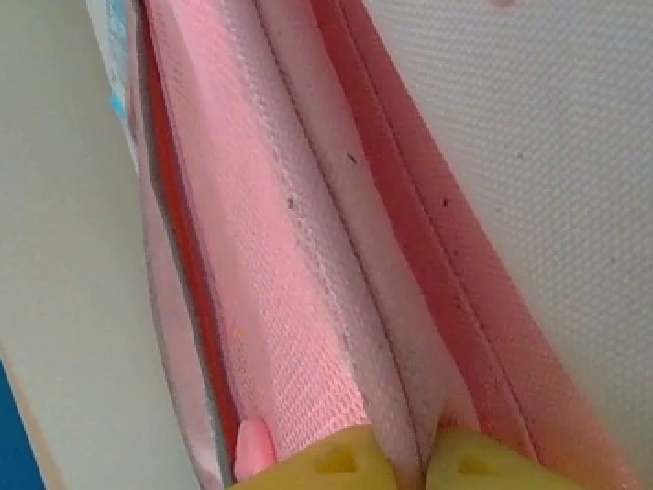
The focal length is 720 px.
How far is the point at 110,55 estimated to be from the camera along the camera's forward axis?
1.799 feet

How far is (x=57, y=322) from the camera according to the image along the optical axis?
1.999ft

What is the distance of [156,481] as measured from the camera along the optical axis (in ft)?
2.127

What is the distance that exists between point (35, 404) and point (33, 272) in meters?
0.105

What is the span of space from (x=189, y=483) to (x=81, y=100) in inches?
13.53

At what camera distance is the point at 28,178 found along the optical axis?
0.598 m

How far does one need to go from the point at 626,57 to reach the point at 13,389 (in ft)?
1.978

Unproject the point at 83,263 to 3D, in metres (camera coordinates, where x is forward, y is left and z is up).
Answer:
(0.616, 0.198, -0.014)

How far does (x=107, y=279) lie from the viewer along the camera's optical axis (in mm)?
625

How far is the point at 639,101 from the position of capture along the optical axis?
0.078 meters

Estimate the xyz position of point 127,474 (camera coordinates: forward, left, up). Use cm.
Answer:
(63.7, 16.6, -19.3)

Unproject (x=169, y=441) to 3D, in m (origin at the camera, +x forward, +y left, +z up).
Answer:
(0.652, 0.134, -0.170)

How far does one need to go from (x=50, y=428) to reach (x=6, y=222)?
16.8cm

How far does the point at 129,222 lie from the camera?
631mm

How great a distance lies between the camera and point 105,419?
0.628 meters

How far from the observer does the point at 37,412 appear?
60.4 centimetres
